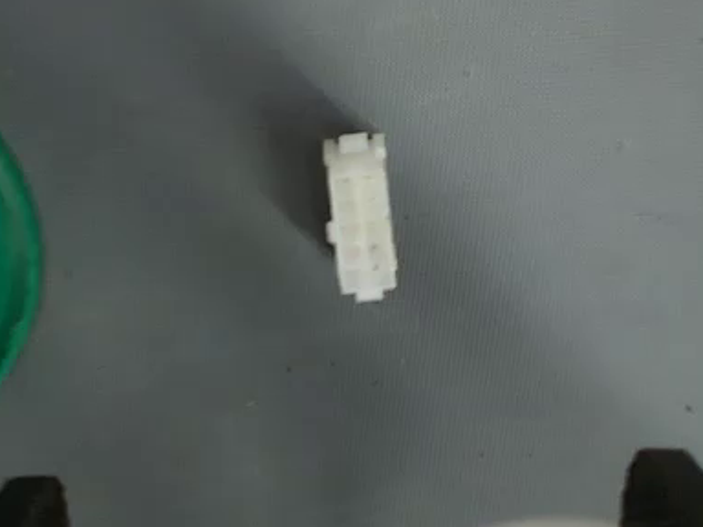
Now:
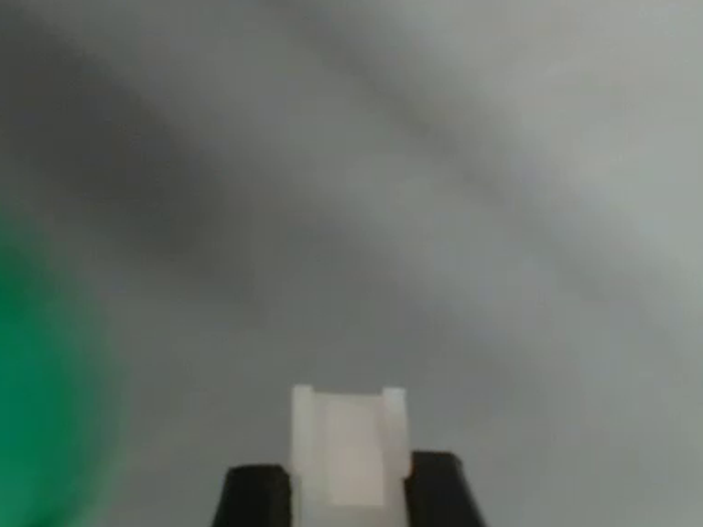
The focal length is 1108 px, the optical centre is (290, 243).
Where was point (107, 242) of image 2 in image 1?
[42, 160]
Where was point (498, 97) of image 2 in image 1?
[321, 74]
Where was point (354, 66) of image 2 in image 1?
[221, 43]
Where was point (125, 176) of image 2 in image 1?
[59, 111]
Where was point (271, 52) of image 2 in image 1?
[165, 28]
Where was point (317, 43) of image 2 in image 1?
[196, 24]
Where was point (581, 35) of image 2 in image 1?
[377, 34]
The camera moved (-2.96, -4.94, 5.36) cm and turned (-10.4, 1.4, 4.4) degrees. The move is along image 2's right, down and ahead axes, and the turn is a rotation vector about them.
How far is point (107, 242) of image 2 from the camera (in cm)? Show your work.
In image 1: (42, 160)
Lens distortion: small
Corrected for the turn = (42, 160) rotated by (10.4, -1.4, -4.4) degrees = (-8, -27)
Disparity in y = -27 - 242 = -269 px
Pixels from centre = -27 - 243 = -270 px
Depth = (focal length * move down - pixels from centre * move ahead) / disparity = (1108 * (-4.94) - (-270) * 5.36) / (-269) = (-5473.52 - (-1447.2)) / (-269) = -4026.32 / (-269) = 15.0 cm
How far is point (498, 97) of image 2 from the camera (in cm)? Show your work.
In image 1: (321, 74)
Lens distortion: small
Corrected for the turn = (321, 74) rotated by (10.4, -1.4, -4.4) degrees = (273, -141)
Disparity in y = -141 - 97 = -238 px
Pixels from centre = -141 - 243 = -384 px
Depth = (focal length * move down - pixels from centre * move ahead) / disparity = (1108 * (-4.94) - (-384) * 5.36) / (-238) = (-5473.52 - (-2058.24)) / (-238) = -3415.28 / (-238) = 14.3 cm
